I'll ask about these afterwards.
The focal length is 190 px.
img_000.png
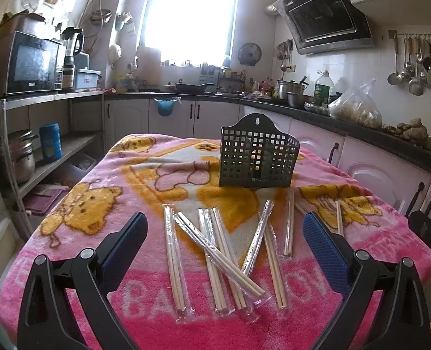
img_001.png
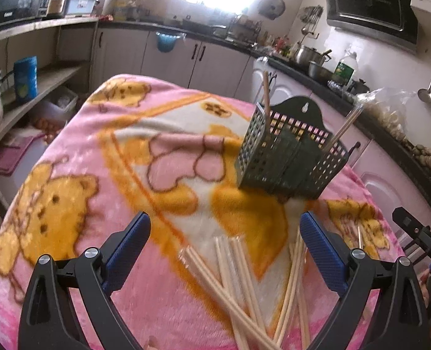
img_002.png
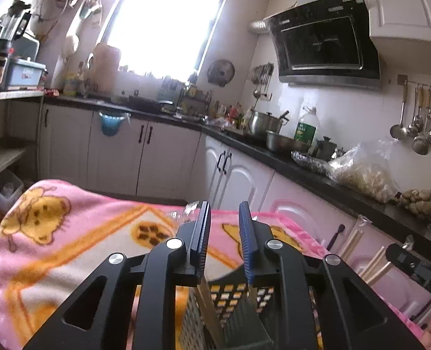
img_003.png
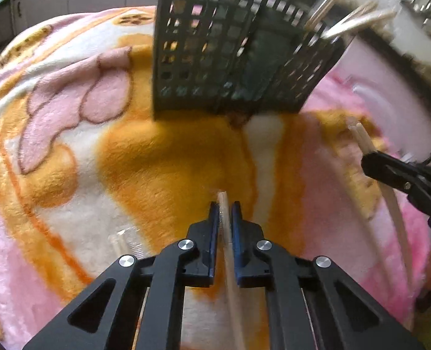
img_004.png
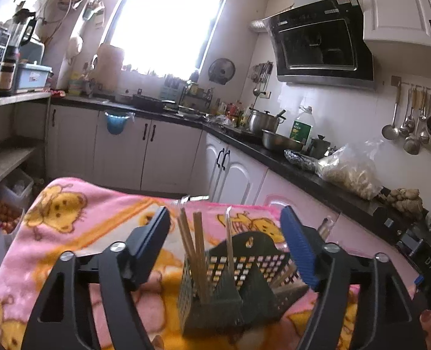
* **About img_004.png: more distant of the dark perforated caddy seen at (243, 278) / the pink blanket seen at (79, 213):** pink blanket
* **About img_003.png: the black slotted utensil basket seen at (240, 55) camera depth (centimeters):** 12.7
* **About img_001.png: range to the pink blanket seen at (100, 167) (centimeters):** 25.0
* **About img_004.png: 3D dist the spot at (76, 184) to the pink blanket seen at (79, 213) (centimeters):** 11.8
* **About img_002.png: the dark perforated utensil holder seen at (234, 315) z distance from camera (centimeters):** 17.5
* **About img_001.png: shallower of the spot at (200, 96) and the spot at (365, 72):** spot at (200, 96)
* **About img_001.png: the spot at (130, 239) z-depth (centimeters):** 8.7
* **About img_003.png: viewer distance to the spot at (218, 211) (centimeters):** 11.4
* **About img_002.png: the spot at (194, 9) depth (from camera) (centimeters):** 151.3
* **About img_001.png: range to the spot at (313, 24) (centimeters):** 124.4
